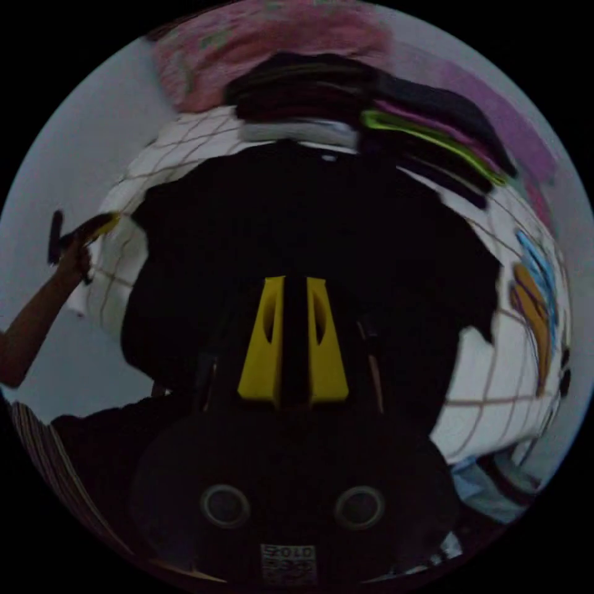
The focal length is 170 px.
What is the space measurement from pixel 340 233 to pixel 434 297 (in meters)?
0.235

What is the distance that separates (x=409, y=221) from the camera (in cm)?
32.9

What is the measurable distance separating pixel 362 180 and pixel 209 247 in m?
0.409

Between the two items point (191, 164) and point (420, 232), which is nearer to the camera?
point (420, 232)

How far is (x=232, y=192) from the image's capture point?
0.383m

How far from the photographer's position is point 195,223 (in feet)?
1.227

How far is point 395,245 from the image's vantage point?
31.8 centimetres

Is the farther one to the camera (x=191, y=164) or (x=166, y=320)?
(x=191, y=164)

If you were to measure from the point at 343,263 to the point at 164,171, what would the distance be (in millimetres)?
818

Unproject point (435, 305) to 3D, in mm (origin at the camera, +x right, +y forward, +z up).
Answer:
(283, 285, -2)

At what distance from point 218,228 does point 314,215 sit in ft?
0.721

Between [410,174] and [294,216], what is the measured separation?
40.8 centimetres

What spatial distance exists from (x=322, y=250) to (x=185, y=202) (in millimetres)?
425

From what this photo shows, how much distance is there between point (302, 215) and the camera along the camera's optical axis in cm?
34.7

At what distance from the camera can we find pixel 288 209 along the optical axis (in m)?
0.354

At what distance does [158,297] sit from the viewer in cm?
33.7

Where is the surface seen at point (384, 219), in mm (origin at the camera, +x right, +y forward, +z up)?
(199, 333, 188)

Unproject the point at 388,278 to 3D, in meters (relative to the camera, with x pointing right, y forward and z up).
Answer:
(0.178, 0.302, 0.048)

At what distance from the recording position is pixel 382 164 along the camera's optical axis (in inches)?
14.88

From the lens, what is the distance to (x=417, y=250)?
0.312 metres

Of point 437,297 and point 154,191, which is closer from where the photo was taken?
point 437,297
